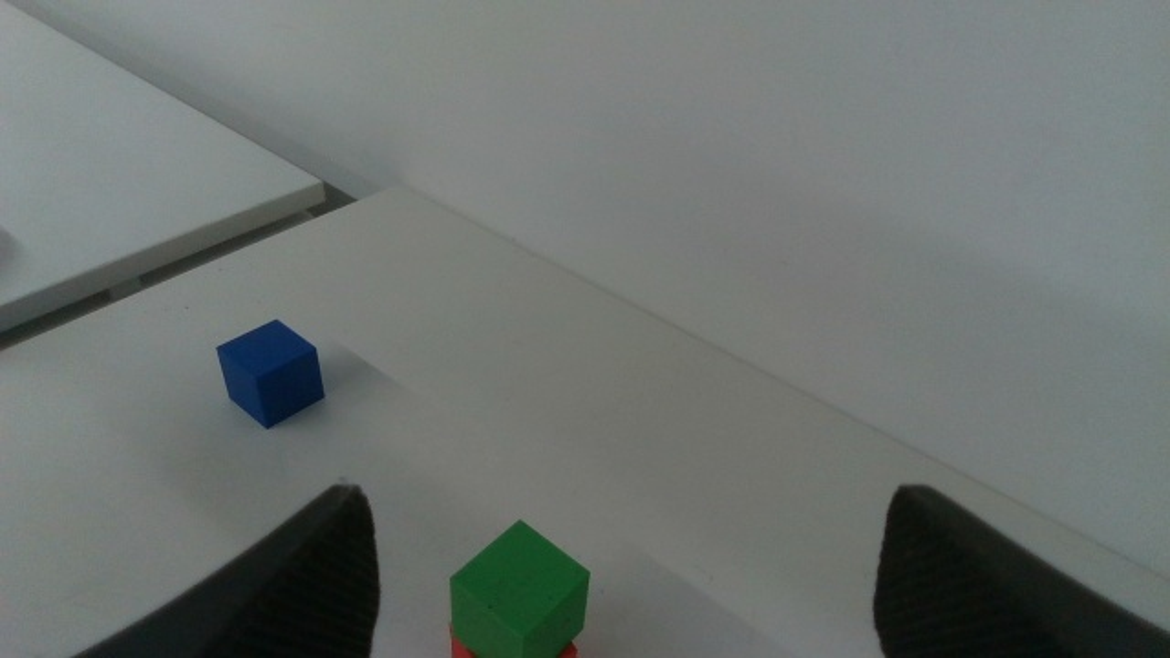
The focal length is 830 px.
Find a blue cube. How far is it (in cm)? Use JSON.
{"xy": [269, 364], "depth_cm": 58.3}
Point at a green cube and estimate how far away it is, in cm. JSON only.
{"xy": [521, 585], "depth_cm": 40.4}
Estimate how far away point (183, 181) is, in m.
0.85
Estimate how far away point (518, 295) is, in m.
0.75
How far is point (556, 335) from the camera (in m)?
0.71
